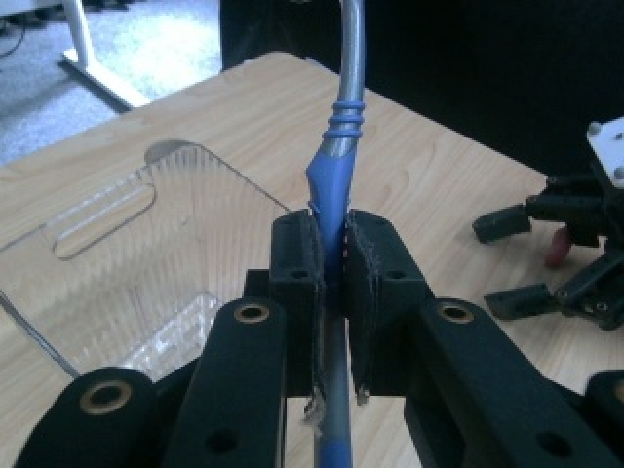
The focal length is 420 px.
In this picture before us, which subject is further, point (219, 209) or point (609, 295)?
point (609, 295)

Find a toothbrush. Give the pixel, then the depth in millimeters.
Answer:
(334, 176), 105 millimeters

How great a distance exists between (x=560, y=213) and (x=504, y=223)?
1.52 inches

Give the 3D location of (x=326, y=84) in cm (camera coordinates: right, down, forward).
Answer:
(1.7, -17.8, 50.6)

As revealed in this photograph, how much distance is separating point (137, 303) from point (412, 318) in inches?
7.62

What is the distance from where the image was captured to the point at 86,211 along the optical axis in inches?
6.77

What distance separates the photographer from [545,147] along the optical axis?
45.65 inches

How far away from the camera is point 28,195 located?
32.1 cm

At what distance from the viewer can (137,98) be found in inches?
55.27

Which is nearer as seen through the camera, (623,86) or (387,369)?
(387,369)

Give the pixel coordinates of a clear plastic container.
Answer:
(129, 242)

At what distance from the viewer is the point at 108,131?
38.8cm

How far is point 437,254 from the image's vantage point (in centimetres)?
34.4

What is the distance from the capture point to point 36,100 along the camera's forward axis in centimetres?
136.3

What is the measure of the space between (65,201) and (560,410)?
0.354m

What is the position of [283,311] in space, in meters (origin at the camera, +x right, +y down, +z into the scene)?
(-0.005, 0.013, 0.073)

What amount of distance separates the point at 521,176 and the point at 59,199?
425mm

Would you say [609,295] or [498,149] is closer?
[609,295]

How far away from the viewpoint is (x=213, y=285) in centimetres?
27.5
